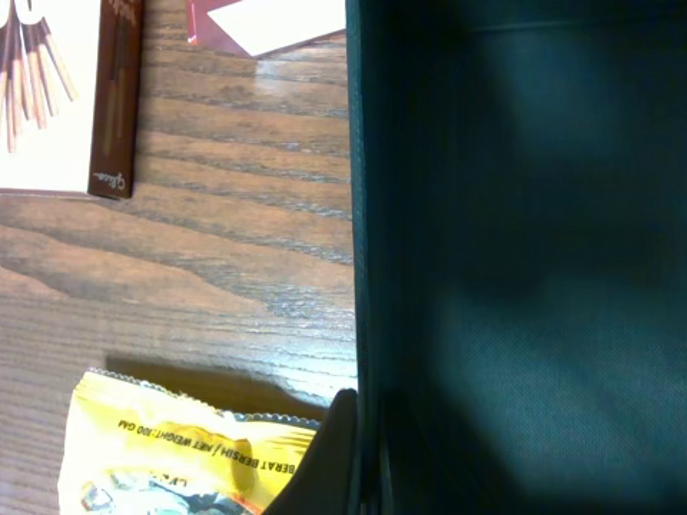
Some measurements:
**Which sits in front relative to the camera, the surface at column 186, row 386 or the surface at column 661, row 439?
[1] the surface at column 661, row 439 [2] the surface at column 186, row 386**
[1] the surface at column 661, row 439

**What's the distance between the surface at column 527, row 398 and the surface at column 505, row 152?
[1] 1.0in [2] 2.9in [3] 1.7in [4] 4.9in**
[2] 2.9in

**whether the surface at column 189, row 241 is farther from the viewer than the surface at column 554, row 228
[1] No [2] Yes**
[2] Yes

